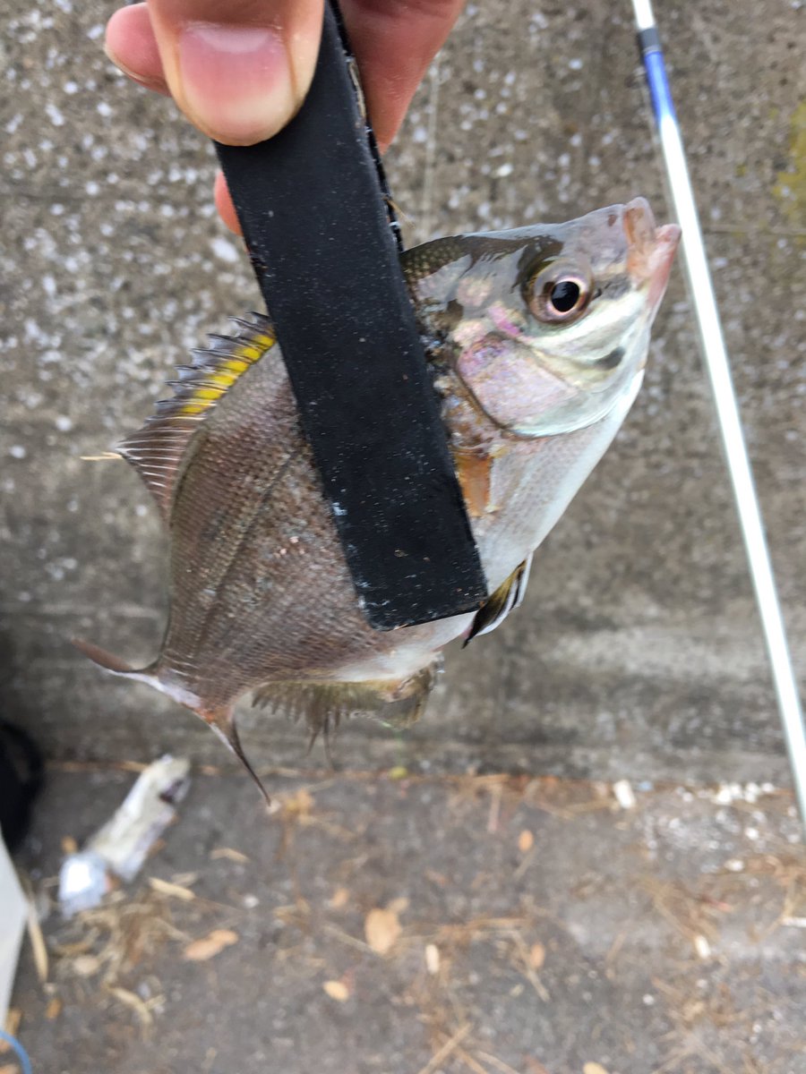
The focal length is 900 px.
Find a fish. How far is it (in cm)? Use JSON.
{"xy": [506, 447], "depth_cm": 16.6}
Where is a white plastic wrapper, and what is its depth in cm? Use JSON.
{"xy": [124, 836], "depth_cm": 38.8}
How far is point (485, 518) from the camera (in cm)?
16.9
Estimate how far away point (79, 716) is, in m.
0.405
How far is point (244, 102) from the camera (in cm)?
13.8
